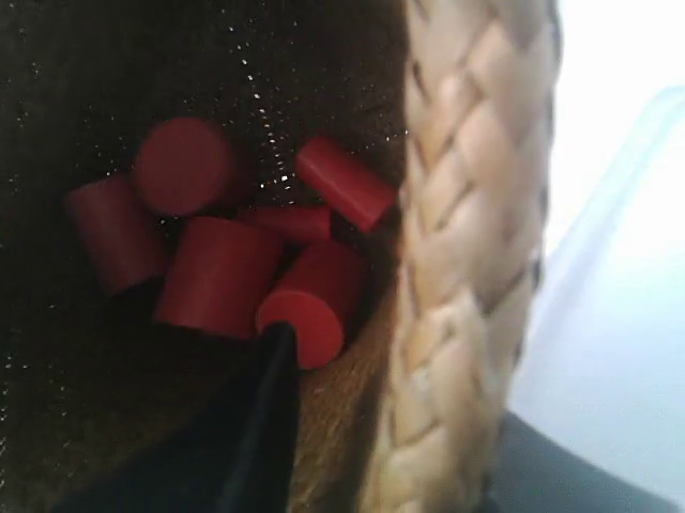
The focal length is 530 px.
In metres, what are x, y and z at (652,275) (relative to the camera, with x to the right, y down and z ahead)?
(0.187, 0.025, 0.319)

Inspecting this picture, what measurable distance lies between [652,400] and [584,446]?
0.148 feet

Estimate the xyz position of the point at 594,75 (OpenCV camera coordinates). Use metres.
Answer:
(0.183, -0.114, 0.385)

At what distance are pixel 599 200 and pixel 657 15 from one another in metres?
0.160

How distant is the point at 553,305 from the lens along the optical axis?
323 millimetres

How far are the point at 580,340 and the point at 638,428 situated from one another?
5.3cm

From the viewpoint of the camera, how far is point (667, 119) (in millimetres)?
358

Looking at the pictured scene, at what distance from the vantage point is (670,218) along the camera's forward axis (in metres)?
0.331

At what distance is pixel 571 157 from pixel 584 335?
0.123 m

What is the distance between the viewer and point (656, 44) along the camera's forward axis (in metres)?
0.382

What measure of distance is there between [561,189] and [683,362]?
12.5 centimetres

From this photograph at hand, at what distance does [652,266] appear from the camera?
0.321 meters

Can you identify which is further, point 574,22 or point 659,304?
point 574,22

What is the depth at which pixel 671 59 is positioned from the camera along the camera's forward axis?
0.375 m

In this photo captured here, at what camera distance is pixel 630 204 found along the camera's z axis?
340 millimetres

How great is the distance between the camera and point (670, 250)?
1.059 ft

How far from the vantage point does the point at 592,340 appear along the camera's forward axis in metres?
0.310

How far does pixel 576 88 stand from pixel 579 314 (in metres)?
0.169

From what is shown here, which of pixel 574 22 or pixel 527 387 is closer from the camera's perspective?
pixel 527 387

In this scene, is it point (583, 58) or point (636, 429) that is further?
point (583, 58)

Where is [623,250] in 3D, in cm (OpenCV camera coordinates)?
(17.5, 1.1, 32.9)
